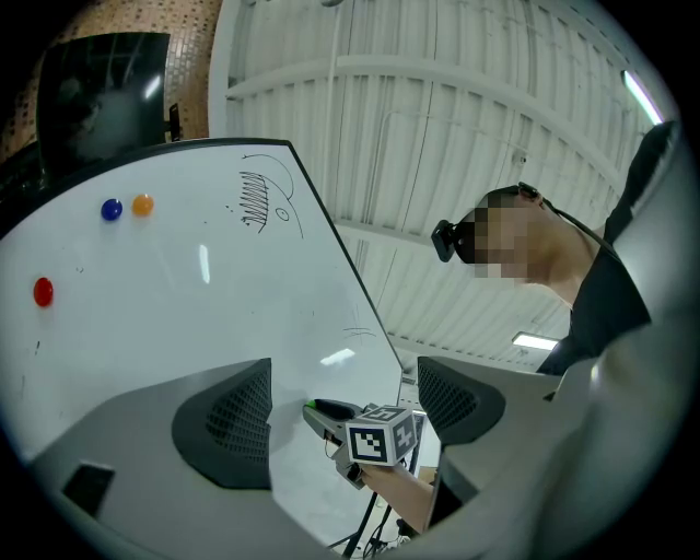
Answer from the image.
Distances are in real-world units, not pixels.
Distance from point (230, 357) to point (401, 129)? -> I get 172cm.
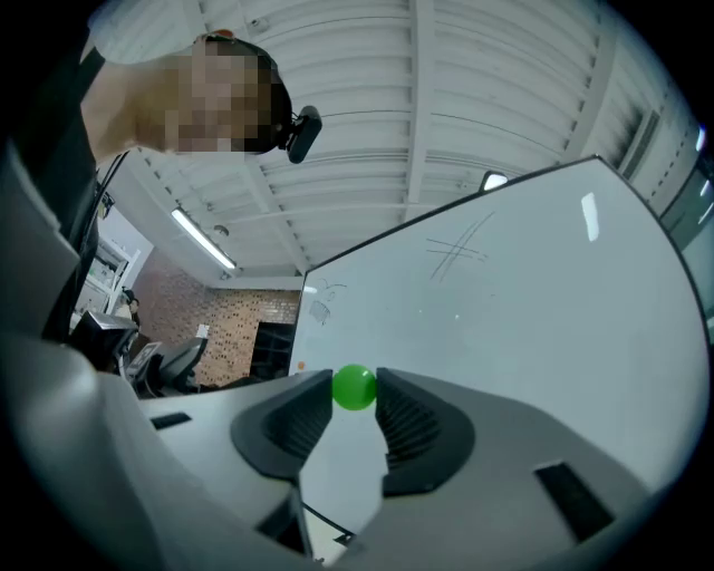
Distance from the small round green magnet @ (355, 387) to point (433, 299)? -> I get 31cm.
